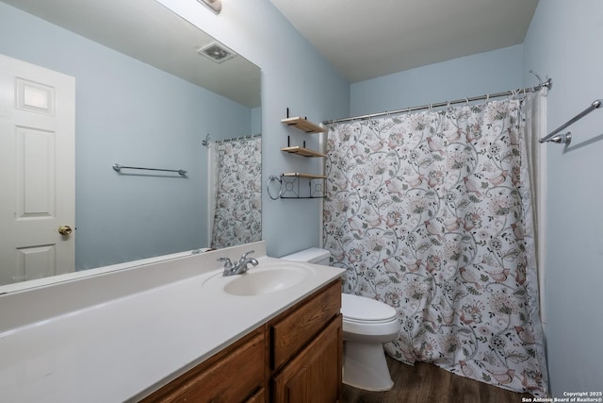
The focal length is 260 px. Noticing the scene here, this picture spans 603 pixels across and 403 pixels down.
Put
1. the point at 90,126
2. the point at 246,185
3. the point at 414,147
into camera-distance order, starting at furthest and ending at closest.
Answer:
1. the point at 414,147
2. the point at 246,185
3. the point at 90,126

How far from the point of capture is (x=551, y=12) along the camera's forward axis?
1386 millimetres

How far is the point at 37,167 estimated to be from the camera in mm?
782

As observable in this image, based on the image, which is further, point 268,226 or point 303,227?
point 303,227

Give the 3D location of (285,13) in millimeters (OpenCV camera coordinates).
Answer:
(-113, -1288, 1771)

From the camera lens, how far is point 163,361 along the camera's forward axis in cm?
56

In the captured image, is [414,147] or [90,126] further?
[414,147]

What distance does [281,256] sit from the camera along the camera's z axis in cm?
179

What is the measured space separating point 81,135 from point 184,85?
500 millimetres

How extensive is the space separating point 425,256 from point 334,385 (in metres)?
1.05

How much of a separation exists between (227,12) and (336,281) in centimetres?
152

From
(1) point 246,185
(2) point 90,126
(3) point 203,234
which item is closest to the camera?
(2) point 90,126

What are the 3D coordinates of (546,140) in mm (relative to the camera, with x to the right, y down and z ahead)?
(1229, -307, 1290)

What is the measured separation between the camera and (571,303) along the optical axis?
45.2 inches

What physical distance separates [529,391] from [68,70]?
8.85 feet

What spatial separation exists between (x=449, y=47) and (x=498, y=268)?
1.78 metres

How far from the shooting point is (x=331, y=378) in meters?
1.21

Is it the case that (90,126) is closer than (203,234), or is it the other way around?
(90,126)

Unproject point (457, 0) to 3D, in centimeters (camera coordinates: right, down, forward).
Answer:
(99, -127, 163)

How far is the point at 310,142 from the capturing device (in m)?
2.13

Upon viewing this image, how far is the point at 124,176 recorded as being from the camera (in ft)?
3.23

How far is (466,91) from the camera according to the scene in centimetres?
229

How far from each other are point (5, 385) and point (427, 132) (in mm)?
2136
